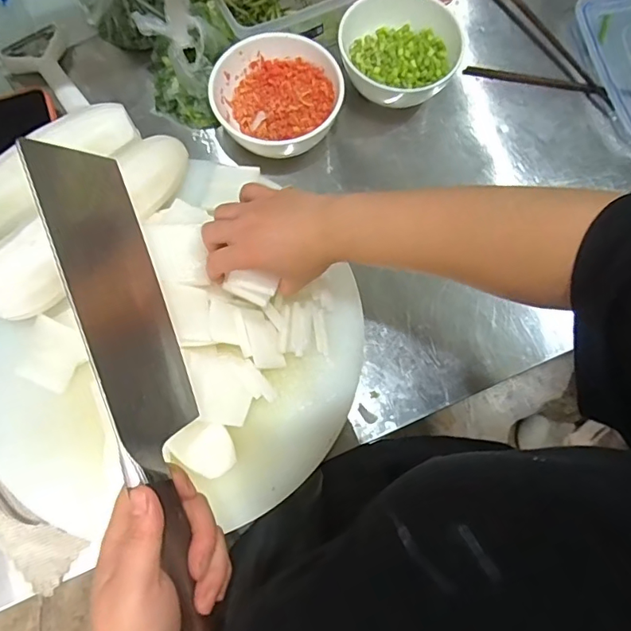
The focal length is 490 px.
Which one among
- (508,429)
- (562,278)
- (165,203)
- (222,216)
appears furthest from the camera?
(508,429)

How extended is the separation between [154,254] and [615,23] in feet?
2.036

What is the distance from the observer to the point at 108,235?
0.323 meters

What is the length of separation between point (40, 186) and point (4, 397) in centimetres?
27.3

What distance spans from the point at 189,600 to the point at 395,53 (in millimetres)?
558

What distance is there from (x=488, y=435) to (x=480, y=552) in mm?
1129

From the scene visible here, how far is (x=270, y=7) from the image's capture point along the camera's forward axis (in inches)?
24.16

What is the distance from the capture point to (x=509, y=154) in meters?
0.611

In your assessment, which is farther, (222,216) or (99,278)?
(222,216)

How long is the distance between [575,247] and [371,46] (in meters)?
0.407

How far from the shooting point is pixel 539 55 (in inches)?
24.25

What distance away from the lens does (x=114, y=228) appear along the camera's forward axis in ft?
1.082

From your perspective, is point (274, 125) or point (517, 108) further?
point (517, 108)

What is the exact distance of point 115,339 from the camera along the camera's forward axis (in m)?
0.298

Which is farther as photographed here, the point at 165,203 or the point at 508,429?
the point at 508,429

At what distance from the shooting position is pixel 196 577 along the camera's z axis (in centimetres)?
28.8

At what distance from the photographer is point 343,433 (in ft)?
1.533

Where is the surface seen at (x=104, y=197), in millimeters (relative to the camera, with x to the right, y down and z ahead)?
(-138, -77, 327)

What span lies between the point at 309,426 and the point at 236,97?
0.366m

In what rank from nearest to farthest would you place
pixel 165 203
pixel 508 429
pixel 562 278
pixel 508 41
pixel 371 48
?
pixel 562 278 < pixel 165 203 < pixel 371 48 < pixel 508 41 < pixel 508 429

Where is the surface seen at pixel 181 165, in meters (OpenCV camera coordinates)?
(-0.134, -0.150, 0.496)

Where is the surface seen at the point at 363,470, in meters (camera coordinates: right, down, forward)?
(0.037, 0.119, 0.380)

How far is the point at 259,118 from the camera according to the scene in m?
0.544
